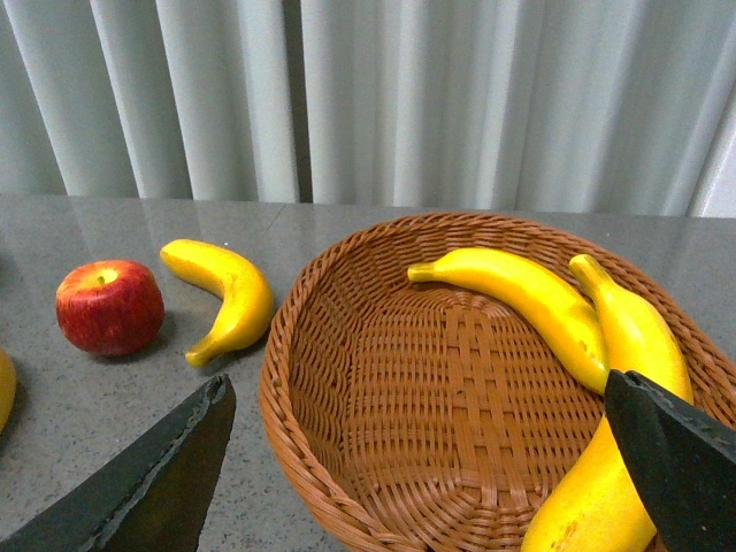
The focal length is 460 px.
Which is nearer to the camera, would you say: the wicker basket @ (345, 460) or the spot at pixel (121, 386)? the wicker basket @ (345, 460)
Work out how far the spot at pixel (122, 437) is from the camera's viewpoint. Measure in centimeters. 28 centimeters
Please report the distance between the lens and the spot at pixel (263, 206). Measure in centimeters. 62 centimeters
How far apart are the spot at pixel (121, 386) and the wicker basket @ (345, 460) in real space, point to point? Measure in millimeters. 175 millimeters
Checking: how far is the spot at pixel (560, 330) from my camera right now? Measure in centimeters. 31 centimeters
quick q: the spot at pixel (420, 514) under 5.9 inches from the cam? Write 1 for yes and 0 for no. 0
